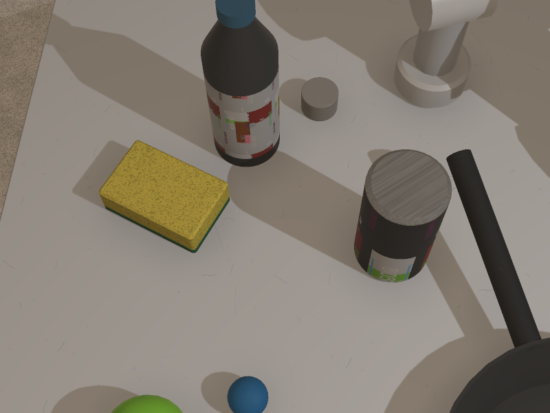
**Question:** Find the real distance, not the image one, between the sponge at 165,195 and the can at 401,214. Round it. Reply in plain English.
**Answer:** They're about 9in apart.

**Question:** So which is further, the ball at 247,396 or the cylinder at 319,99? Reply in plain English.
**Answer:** The cylinder, it's more distant.

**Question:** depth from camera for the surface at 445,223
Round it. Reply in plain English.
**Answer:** I'd say 28in.

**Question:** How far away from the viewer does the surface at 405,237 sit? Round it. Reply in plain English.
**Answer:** Its depth is about 24in.

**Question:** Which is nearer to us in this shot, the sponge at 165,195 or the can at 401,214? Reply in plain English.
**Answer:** The can, I think.

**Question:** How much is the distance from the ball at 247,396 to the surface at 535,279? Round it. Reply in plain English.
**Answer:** The distance is about 11in.

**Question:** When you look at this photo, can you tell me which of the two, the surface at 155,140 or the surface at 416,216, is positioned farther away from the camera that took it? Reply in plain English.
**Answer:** The surface at 155,140 is more distant.

